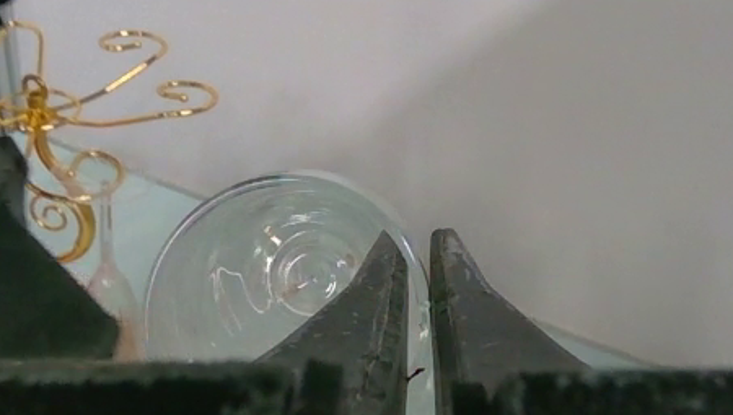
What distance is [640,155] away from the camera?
2.403ft

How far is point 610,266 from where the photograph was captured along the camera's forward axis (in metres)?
0.811

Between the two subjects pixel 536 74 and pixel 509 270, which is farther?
pixel 509 270

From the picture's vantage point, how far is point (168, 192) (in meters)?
1.006

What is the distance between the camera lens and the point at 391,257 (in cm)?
12.1

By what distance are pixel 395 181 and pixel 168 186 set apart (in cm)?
34.7

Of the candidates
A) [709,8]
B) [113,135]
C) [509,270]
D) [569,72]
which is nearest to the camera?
[709,8]

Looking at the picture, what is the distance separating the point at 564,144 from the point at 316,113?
1.012ft

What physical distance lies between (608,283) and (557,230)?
90 millimetres

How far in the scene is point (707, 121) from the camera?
687mm

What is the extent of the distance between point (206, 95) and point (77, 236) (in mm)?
401

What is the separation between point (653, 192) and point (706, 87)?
0.131m

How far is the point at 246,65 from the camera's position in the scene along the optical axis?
893 mm

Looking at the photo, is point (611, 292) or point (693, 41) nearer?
point (693, 41)

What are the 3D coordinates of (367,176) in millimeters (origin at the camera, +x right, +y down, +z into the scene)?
(2, -40, 896)

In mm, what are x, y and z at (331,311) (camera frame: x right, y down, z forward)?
(-5, 14, 100)

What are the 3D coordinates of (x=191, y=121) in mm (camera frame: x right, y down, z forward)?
(-238, -119, 975)

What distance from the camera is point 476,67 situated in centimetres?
76.4

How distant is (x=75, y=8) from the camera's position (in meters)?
0.965

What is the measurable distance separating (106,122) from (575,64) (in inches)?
26.68

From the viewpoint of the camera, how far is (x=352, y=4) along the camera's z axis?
790 millimetres

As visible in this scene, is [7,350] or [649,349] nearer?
[7,350]

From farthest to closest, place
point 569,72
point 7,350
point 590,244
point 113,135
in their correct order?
1. point 113,135
2. point 590,244
3. point 569,72
4. point 7,350
